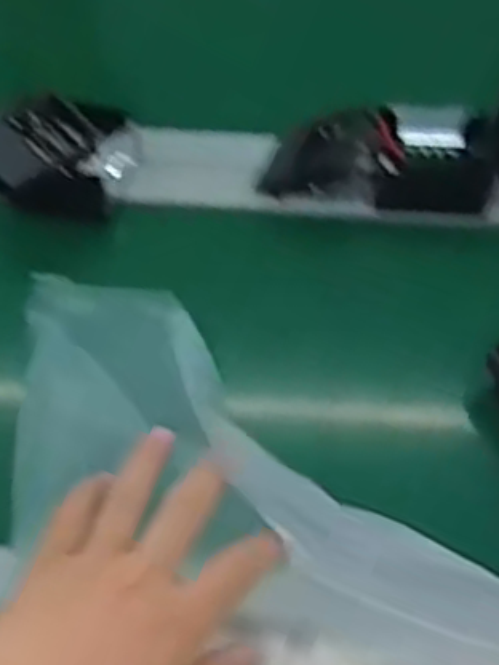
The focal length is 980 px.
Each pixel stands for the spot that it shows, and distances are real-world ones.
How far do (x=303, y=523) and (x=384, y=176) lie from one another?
42.4 cm

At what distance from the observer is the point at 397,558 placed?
0.38 m

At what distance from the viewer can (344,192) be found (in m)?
0.76

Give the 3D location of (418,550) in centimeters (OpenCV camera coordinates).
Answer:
(6.4, 8.4, 37.4)

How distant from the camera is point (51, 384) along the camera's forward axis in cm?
47.1

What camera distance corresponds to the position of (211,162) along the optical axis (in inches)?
30.69

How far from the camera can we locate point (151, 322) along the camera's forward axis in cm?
47.0

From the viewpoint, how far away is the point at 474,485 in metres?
0.72

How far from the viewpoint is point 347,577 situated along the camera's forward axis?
1.264 ft

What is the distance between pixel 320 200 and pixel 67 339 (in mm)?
335

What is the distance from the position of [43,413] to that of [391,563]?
189 mm

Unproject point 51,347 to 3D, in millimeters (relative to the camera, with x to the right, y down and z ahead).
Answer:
(-96, 8, 469)

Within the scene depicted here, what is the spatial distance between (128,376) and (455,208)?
1.234 ft

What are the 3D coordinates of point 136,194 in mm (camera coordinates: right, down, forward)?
(-87, -104, 755)

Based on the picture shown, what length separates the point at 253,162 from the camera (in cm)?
78.3

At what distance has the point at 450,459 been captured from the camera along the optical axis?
74.3cm
